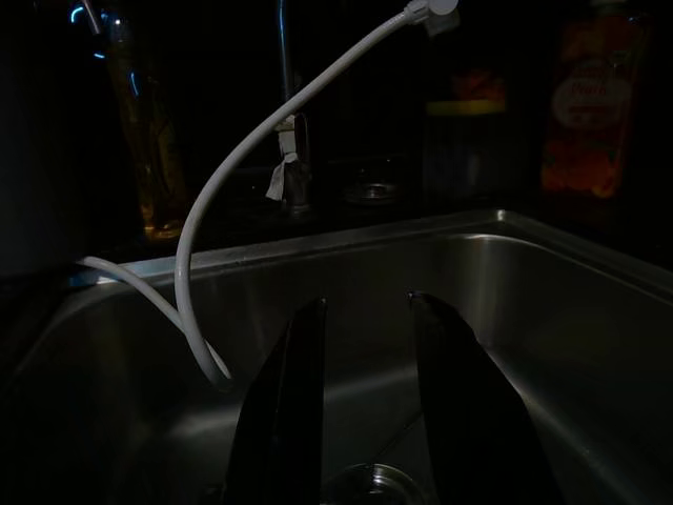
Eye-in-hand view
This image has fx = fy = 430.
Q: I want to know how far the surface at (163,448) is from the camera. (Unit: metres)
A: 0.440 metres
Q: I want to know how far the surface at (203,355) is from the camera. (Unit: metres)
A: 0.306 metres
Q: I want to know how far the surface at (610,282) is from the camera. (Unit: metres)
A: 0.391 metres
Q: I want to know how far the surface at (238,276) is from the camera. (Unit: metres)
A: 0.463 metres
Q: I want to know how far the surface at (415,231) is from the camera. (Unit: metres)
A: 0.520 metres
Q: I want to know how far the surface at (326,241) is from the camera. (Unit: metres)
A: 0.496 metres
